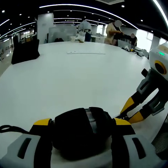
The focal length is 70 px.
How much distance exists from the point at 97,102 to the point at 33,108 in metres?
0.169

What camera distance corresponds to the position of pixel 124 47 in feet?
3.531

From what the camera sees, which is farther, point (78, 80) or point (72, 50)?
point (72, 50)

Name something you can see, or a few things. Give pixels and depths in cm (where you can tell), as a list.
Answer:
- black strap (9,129)
- black tape measure case (79,136): 5.8 cm

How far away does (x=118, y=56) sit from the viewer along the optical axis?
1.913ft

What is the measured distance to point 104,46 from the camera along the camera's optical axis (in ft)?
2.749

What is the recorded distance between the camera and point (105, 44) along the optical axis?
3.374ft

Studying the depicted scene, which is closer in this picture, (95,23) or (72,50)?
(72,50)

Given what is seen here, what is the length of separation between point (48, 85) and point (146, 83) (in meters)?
0.273

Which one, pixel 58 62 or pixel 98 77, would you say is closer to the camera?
pixel 98 77

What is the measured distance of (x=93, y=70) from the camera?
314 millimetres

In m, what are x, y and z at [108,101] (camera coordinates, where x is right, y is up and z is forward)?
(0.069, -0.048, 0.197)

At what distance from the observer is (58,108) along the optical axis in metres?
0.161

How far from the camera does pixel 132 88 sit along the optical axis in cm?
25.1

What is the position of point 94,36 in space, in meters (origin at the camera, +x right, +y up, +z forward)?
(0.491, 2.106, 2.805)

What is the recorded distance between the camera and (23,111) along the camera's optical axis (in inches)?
5.23

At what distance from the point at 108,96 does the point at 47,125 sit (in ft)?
0.588

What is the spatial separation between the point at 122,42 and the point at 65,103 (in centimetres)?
147.9
